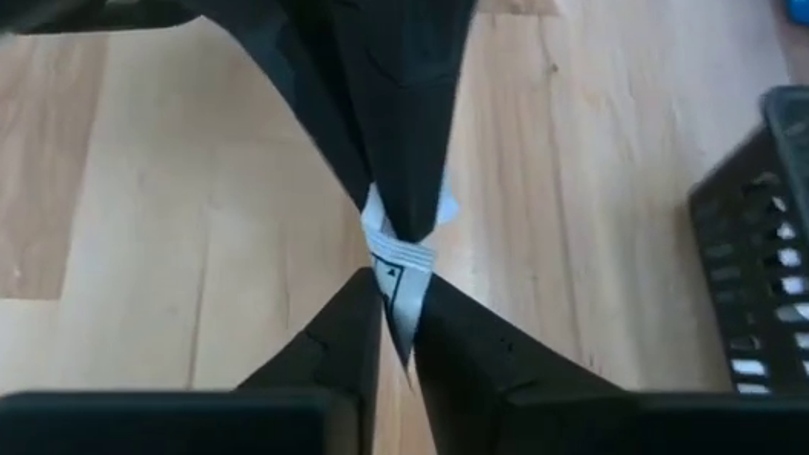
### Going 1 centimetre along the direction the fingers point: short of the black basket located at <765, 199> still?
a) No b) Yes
b) Yes

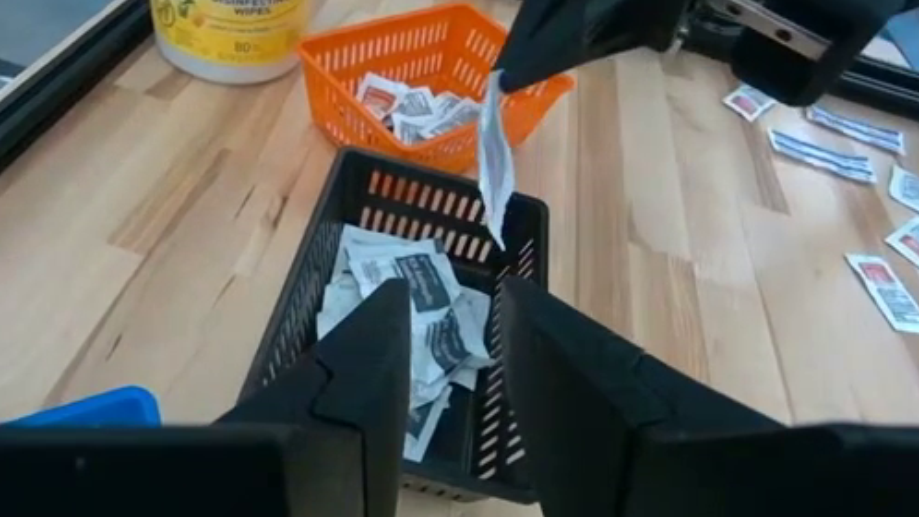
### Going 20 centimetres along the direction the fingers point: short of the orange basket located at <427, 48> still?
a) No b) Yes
b) Yes

